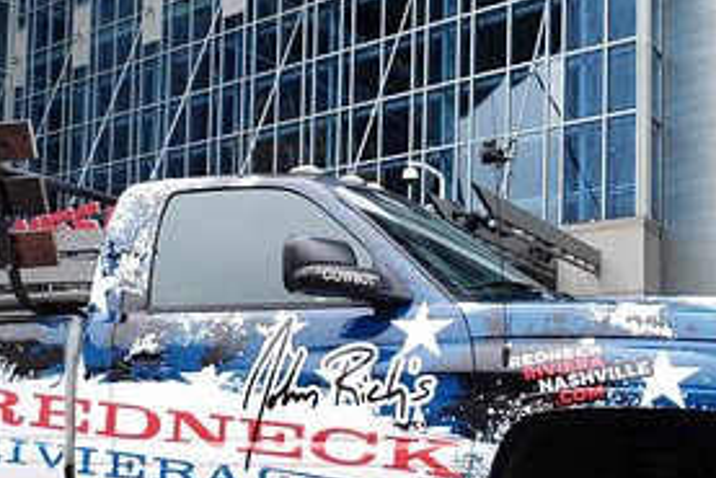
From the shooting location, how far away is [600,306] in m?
3.91

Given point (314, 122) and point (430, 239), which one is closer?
point (430, 239)

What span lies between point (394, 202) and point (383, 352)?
892mm

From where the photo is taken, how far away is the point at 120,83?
40.1 metres

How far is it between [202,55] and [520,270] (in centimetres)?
3322

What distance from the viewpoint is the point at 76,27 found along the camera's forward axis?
42159 mm

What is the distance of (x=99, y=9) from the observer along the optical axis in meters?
41.6

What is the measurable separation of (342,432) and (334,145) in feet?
95.1

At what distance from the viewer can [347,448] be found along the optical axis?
3912mm

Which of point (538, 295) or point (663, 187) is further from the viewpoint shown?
point (663, 187)

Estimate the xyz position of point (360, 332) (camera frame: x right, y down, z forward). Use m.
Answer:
(0.01, 0.30, 4.05)

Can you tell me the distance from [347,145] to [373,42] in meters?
2.64

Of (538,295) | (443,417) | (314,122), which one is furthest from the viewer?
(314,122)

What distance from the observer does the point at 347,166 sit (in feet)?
102

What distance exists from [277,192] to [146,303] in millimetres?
614

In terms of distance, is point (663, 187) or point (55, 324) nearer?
point (55, 324)

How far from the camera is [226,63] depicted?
120 ft

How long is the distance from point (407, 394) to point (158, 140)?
35.0m

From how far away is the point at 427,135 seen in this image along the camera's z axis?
30569 mm

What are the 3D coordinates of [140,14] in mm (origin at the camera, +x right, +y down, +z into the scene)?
(-6820, -6992, 39950)

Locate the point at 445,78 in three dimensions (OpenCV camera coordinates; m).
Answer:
(2.06, -3.75, 30.40)

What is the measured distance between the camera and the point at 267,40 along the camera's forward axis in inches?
1391

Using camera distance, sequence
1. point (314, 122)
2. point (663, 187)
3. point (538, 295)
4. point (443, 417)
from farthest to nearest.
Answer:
point (314, 122) → point (663, 187) → point (538, 295) → point (443, 417)
